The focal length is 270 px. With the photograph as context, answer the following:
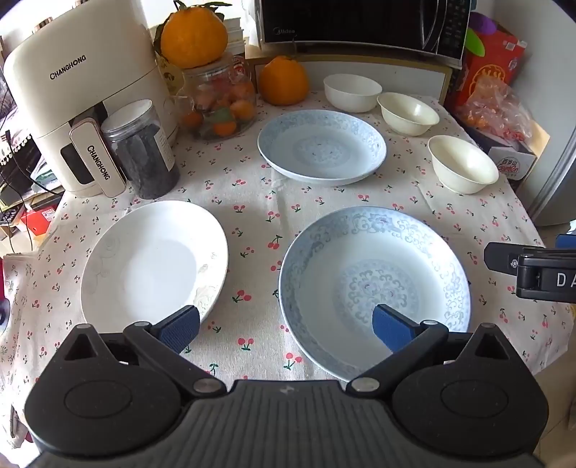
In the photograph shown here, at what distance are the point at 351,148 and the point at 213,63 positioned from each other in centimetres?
23.4

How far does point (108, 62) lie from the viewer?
0.218m

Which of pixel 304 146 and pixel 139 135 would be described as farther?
pixel 304 146

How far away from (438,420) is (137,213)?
32.0 centimetres

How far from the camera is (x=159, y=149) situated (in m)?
0.287

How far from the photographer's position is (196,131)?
15.10 inches

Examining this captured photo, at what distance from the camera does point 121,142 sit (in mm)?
247

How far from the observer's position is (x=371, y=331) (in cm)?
21.3

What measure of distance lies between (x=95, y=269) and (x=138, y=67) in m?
0.262

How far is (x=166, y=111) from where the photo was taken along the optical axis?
321 mm

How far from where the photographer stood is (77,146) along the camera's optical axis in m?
0.221

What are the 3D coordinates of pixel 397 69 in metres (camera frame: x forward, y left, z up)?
(0.472, -0.253, 0.395)

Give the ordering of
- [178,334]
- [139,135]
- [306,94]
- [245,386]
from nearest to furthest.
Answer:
[245,386], [178,334], [139,135], [306,94]

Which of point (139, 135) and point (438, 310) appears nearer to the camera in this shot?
point (438, 310)

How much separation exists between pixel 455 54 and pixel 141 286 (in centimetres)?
71.0

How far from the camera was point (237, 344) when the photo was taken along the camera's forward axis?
21.6 cm

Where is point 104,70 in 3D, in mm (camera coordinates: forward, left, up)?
(219, 223, 214)

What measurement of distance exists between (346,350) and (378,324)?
8.7cm

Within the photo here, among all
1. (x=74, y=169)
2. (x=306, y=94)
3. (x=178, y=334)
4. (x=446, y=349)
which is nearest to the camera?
(x=446, y=349)

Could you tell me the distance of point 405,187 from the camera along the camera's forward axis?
319mm

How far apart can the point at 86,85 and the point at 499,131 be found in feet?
2.994

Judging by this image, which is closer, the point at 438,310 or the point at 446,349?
the point at 446,349

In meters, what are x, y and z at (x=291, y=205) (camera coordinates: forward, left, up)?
(0.306, -0.007, 0.045)
